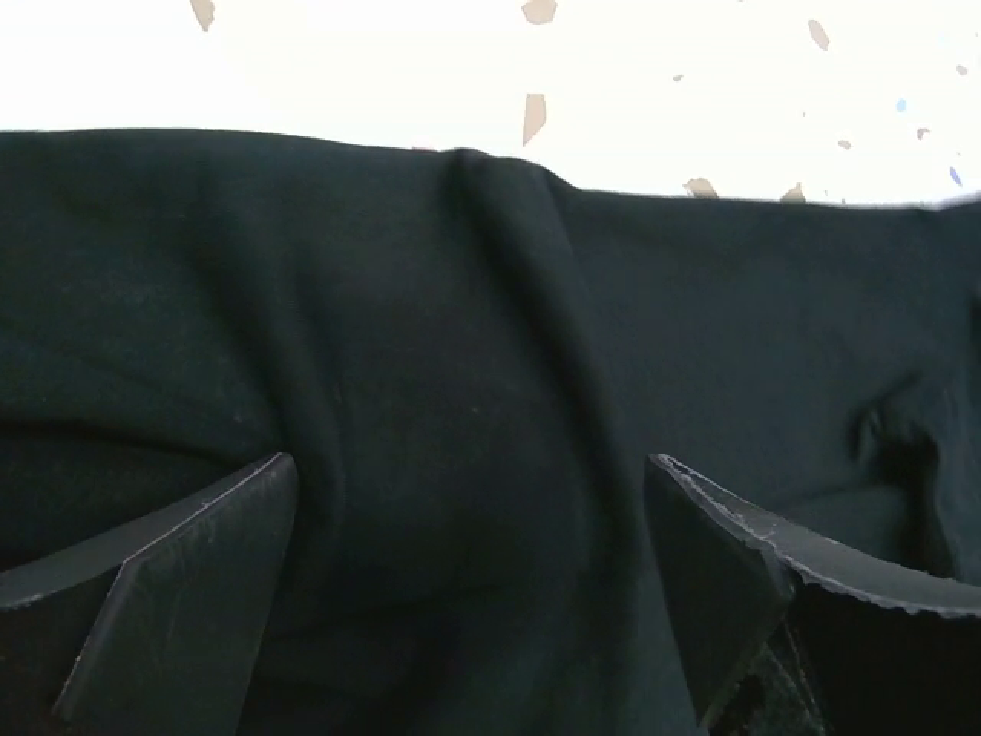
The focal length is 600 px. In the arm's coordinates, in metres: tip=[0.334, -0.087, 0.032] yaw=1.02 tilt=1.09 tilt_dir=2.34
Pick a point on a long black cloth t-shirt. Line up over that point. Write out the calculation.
Long black cloth t-shirt: at (468, 338)
Where the gripper would land: (445, 473)
Offset right in the picture ~ 0.008 m
Offset up in the picture ~ 0.039 m
Picture right, in the arm's axes = (cos(yaw), sin(yaw)) = (cos(1.02), sin(1.02)) = (0.523, 0.852)
Picture up, in the arm's axes = (-sin(yaw), cos(yaw)) = (-0.852, 0.523)
Move = offset right * picture right + offset up * picture up = 0.008 * (0.523, 0.852) + 0.039 * (-0.852, 0.523) = (-0.029, 0.027) m
Goal = tip + move = (0.334, -0.087) + (-0.029, 0.027) = (0.305, -0.060) m
Length of the move = sqrt((-0.029)**2 + 0.027**2) = 0.040 m
Lined up before moving (within 0.02 m)? 0.040 >= 0.02, so no
